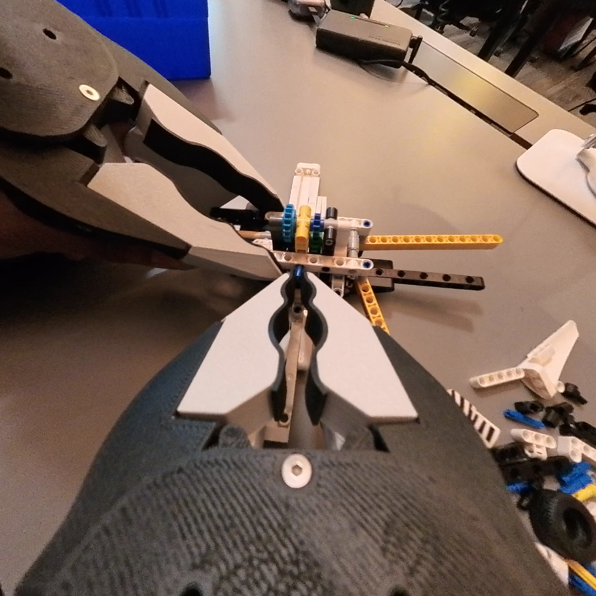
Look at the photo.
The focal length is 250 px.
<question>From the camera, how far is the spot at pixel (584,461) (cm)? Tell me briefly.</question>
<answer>Somewhere near 16.2 cm.</answer>
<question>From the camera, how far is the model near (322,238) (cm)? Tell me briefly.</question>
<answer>Somewhere near 15.2 cm.</answer>
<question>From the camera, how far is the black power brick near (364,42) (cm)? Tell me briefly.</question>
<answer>Somewhere near 34.3 cm.</answer>
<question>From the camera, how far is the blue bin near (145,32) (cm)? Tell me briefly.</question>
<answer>Somewhere near 23.7 cm.</answer>
